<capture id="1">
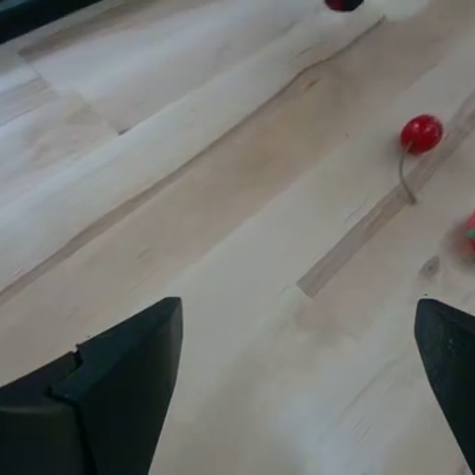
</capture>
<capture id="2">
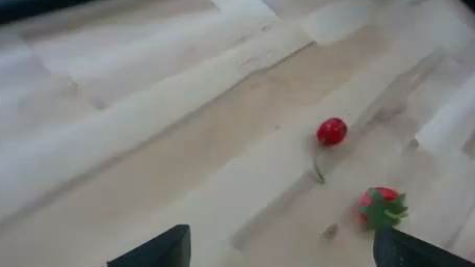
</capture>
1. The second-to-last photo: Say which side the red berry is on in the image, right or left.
right
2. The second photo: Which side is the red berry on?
right
